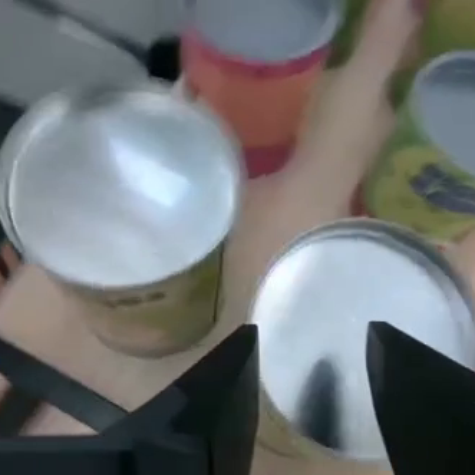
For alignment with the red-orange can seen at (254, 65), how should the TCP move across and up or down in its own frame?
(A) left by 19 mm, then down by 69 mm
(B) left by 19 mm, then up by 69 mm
B
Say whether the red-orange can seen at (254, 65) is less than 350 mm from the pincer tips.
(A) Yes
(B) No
A
